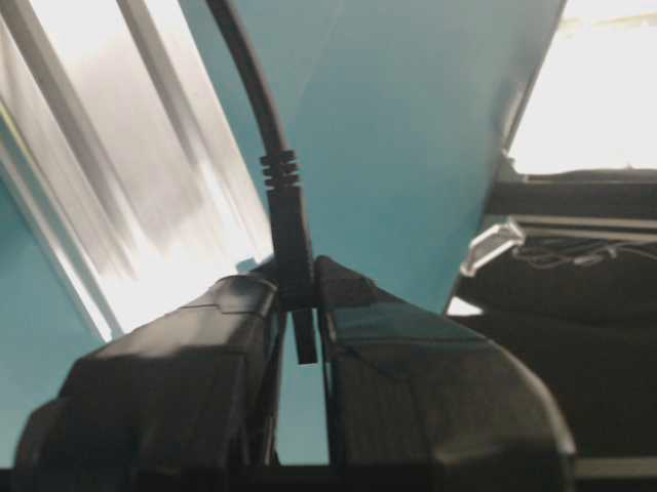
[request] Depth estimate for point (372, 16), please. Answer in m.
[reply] It's about 0.272 m away.
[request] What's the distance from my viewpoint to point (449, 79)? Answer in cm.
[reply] The camera is 31.3 cm from point (449, 79).
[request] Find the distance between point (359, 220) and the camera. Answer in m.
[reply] Its depth is about 0.279 m.
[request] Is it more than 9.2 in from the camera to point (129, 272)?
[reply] No.
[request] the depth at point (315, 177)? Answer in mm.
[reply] About 259 mm from the camera.
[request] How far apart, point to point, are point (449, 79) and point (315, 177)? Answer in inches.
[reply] Roughly 3.9 in in a straight line.
